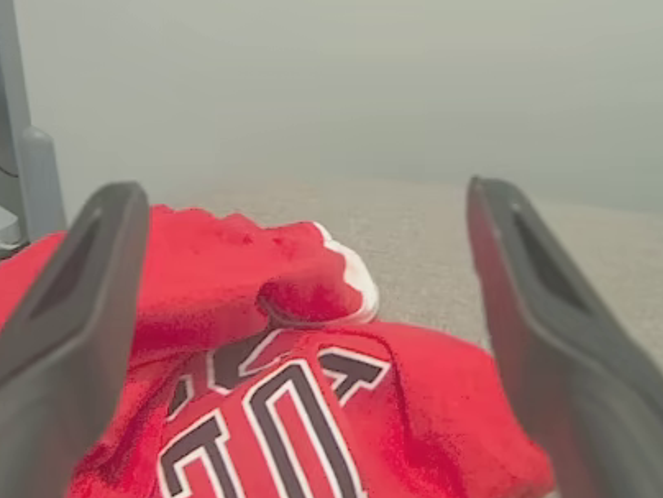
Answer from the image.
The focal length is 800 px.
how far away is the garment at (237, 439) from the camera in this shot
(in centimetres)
about 25.9 centimeters
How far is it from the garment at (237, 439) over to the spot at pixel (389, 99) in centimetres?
about 55.6 centimeters
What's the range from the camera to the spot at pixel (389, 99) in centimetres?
about 76.9 centimeters
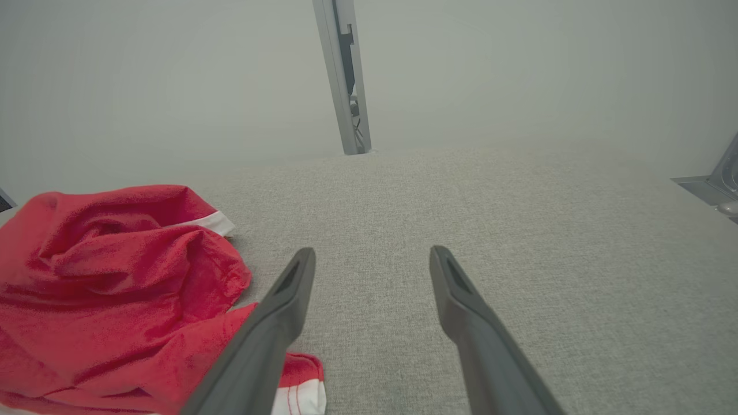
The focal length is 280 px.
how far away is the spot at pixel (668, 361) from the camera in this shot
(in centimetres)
about 14.8 centimeters
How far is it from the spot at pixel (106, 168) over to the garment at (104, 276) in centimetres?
about 78.3 centimeters
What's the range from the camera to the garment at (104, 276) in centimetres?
about 15.9 centimeters
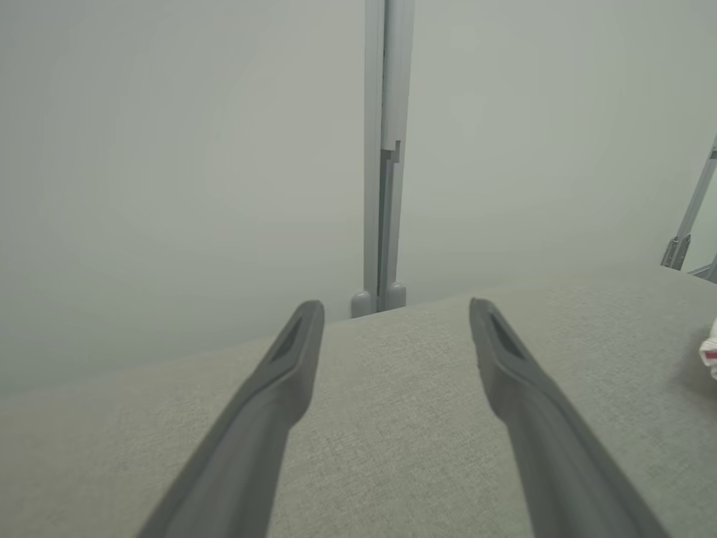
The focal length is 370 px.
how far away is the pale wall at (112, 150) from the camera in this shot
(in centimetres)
about 46.5 centimeters
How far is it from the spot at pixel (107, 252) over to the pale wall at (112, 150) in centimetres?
about 12.9 centimeters
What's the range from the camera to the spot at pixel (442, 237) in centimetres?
about 70.7 centimeters
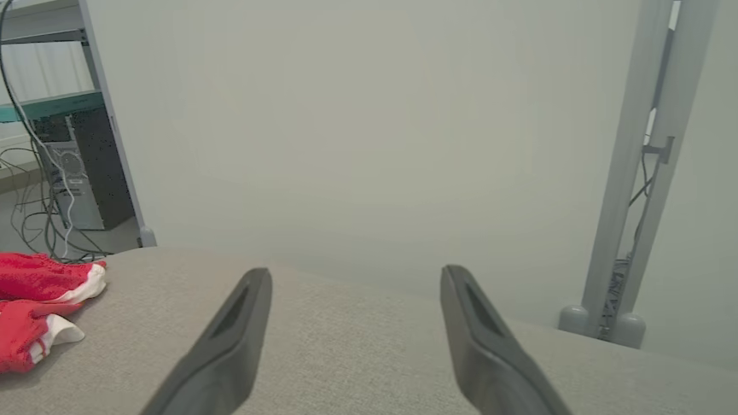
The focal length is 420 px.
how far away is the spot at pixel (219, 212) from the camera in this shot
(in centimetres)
about 89.8 centimeters
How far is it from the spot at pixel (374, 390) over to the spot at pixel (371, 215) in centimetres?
about 45.4 centimeters
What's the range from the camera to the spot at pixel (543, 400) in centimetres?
about 7.0 centimeters
